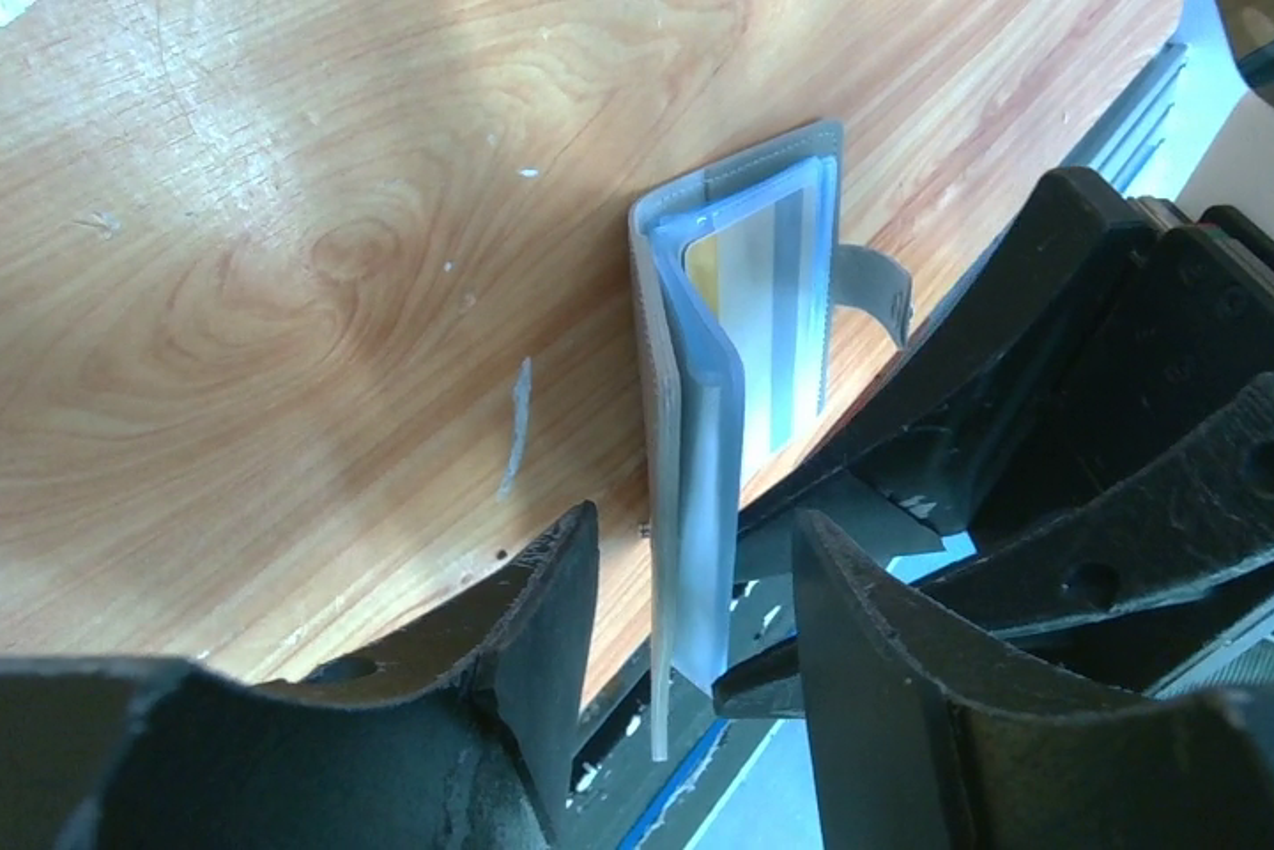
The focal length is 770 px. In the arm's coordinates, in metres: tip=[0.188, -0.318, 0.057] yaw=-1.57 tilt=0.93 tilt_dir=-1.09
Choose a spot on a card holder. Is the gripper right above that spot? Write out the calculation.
Card holder: at (742, 266)
Where the gripper would land: (529, 436)
Offset right in the picture ≈ 0.065 m
Offset up in the picture ≈ 0.028 m
Picture right, in the arm's axes = (cos(yaw), sin(yaw)) = (cos(-1.57), sin(-1.57)) = (0.001, -1.000)
Picture up, in the arm's axes = (-sin(yaw), cos(yaw)) = (1.000, 0.001)
Move = offset right * picture right + offset up * picture up = 0.065 * (0.001, -1.000) + 0.028 * (1.000, 0.001) = (0.028, -0.065) m
New position = tip + move = (0.188, -0.318) + (0.028, -0.065) = (0.216, -0.383) m
Length of the move = sqrt(0.028^2 + (-0.065)^2) = 0.071 m
Lined up (within 0.02 m)? 0.071 >= 0.02, so no
